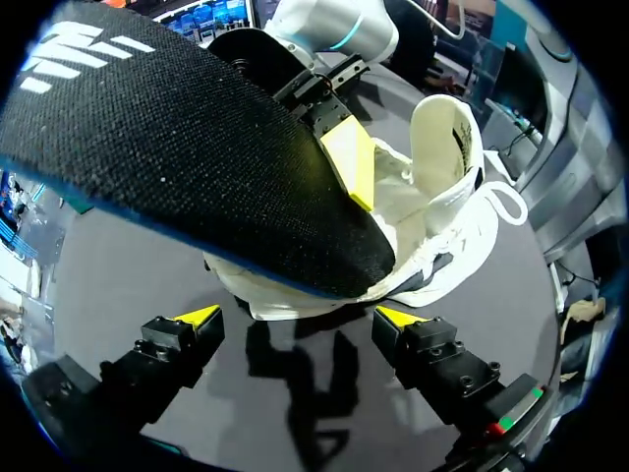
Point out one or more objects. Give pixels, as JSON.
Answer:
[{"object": "insole", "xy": [187, 147]}]

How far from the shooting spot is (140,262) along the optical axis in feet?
0.667

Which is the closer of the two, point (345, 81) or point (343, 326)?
point (345, 81)

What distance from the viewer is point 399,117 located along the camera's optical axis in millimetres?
334

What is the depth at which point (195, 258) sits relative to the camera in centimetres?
20.7

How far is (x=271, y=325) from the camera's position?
6.92 inches

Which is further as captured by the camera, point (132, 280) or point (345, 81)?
point (132, 280)

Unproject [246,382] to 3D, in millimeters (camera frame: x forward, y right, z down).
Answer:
(149, -57, 133)

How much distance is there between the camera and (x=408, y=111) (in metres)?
0.349

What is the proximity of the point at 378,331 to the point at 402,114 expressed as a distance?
0.413 m

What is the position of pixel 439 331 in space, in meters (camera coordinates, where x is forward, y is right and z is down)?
(0.064, 0.052, 0.038)

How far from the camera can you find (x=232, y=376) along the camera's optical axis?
0.496ft

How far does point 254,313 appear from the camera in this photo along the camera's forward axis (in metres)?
0.170

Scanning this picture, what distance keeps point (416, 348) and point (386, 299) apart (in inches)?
5.04

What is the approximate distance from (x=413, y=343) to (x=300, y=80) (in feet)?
0.542

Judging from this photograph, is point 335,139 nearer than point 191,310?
Yes

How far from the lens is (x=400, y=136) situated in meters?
0.302

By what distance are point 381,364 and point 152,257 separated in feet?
0.925
